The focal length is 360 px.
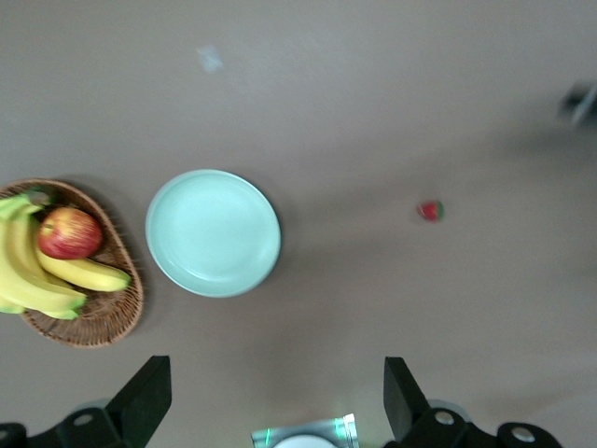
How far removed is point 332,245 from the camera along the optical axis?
1.884 feet

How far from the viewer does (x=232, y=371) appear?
2.097ft

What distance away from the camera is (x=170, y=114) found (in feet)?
1.690

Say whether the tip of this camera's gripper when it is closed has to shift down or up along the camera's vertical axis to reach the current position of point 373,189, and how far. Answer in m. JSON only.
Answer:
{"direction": "up", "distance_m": 0.122}

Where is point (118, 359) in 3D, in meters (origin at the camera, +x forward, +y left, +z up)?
(0.630, 0.322, -0.231)

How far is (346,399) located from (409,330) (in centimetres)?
17.6

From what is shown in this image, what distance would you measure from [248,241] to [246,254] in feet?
0.072

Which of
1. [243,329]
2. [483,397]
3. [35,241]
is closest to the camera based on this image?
[35,241]

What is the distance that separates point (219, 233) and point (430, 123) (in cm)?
35.4

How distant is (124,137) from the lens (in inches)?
20.62

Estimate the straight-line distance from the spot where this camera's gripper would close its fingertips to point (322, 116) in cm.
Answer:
42.0

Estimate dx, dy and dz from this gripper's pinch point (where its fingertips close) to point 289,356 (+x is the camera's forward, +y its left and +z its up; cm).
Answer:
(46.7, 1.0, -16.1)

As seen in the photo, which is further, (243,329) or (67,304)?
(243,329)

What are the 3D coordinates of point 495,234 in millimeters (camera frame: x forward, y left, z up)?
(572, -309, -11)

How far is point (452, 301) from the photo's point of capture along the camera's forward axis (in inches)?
23.76

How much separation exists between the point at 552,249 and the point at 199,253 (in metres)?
0.568

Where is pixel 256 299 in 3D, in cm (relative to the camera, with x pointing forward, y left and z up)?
(59.9, 7.4, -11.8)

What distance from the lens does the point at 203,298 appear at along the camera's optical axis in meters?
0.598

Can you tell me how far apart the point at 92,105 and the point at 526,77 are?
0.616 metres

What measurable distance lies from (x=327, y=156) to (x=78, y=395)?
2.018 feet

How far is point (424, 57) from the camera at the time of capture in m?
0.497

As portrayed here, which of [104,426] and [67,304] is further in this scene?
[67,304]

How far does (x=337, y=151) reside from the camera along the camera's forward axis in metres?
0.533

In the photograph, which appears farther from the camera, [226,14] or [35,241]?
[35,241]

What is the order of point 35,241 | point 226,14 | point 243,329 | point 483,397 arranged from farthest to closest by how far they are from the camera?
point 483,397, point 243,329, point 35,241, point 226,14

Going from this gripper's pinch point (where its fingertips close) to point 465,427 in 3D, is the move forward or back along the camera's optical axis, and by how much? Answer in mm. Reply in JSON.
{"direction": "back", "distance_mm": 64}

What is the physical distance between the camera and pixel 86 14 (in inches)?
18.82
